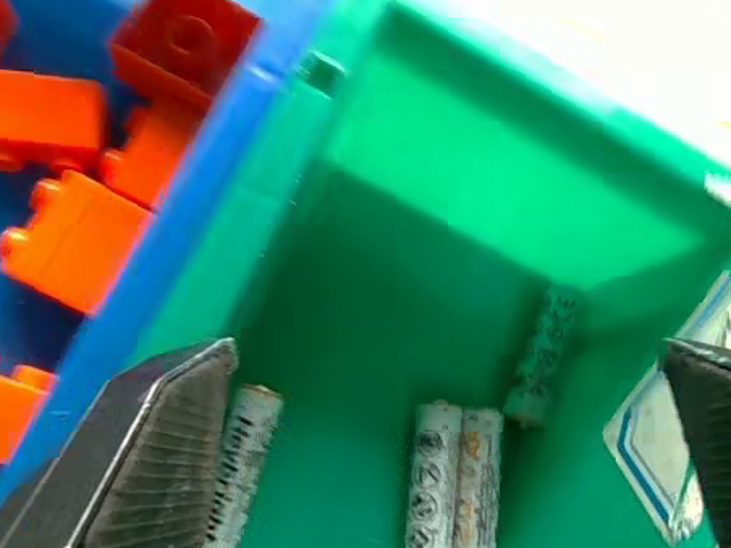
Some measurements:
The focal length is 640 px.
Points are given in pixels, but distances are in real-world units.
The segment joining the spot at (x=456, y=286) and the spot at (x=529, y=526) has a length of 77 mm.
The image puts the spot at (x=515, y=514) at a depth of 187 mm.
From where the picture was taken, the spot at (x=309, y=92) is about 128 mm away.
